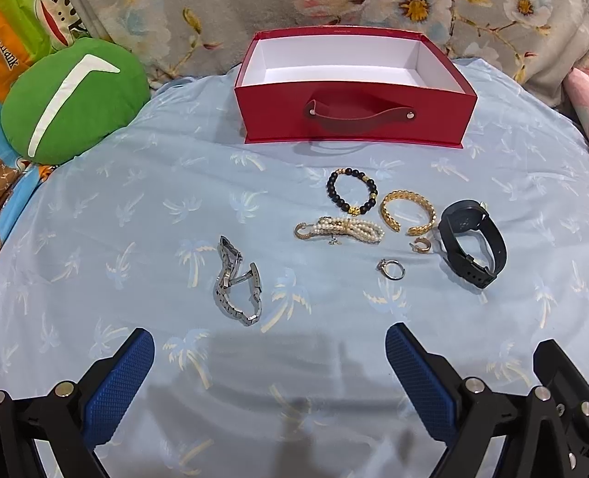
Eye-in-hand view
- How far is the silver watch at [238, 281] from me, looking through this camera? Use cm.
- Looks like 24.4 centimetres.
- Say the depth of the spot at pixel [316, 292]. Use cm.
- The depth is 23.2 centimetres.
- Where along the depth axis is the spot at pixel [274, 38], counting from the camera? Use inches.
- Depth: 17.6 inches.
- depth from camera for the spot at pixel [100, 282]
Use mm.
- 249 millimetres from the camera.
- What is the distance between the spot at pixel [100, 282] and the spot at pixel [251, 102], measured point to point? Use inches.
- The distance is about 11.2 inches.
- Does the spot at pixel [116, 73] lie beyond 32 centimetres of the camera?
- Yes.
